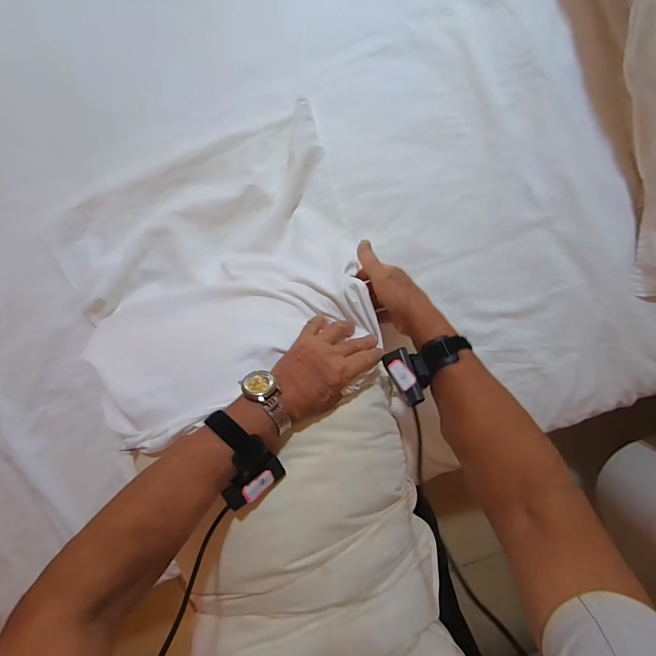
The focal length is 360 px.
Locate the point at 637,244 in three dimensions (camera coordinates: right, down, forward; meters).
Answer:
(0.470, -0.127, 0.553)

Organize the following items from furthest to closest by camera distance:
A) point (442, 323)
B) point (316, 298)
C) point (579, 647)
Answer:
point (316, 298), point (442, 323), point (579, 647)

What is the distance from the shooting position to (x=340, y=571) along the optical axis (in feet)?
1.47

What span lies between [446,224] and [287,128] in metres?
0.29

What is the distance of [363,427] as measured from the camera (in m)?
0.47

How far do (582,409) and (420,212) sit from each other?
1.369ft

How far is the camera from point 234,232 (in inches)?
22.95

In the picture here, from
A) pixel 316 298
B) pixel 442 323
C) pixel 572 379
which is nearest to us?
pixel 442 323

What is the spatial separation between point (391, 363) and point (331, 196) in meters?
0.29

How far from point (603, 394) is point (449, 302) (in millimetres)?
289

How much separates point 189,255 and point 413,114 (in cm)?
42.3

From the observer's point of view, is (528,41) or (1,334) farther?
(1,334)

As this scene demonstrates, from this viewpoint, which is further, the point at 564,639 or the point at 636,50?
the point at 636,50

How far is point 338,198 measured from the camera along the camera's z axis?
583 millimetres

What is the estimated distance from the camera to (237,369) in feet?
1.50

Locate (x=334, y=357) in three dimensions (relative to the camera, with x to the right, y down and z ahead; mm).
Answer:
(7, 34, 423)

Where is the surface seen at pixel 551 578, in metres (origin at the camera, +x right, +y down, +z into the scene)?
(0.182, 0.204, 0.297)

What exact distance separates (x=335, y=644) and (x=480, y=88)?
0.79 metres

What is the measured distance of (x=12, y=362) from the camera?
65.1 cm

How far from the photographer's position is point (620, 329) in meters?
0.56

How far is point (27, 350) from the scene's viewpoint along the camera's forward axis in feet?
2.14

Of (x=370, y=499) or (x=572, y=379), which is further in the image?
(x=572, y=379)

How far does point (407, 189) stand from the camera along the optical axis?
588mm
